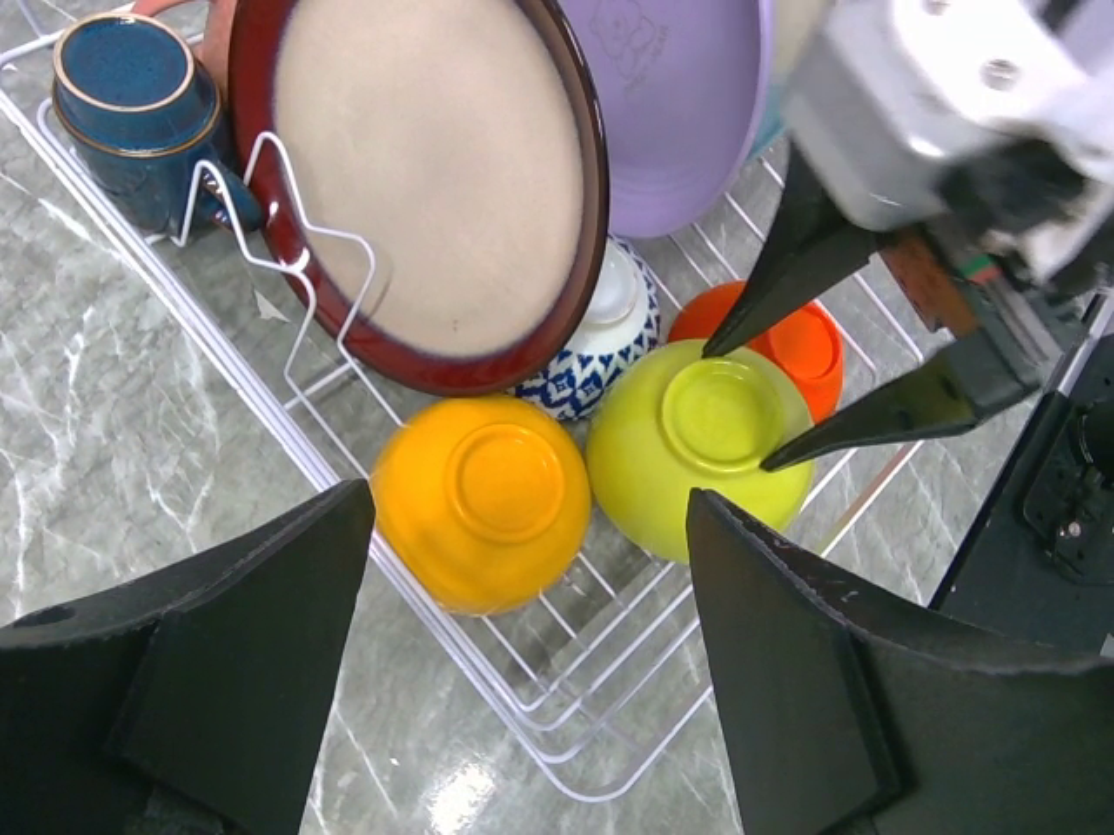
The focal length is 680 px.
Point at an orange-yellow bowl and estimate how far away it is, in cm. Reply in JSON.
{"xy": [481, 479], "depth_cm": 29.5}
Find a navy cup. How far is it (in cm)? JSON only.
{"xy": [136, 103], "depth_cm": 27.0}
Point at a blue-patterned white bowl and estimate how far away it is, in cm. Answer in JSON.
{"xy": [617, 334], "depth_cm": 34.3}
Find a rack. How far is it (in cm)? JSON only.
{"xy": [597, 660], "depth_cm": 37.1}
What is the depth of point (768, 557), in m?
0.101
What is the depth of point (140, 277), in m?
0.357
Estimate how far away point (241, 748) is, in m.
0.091
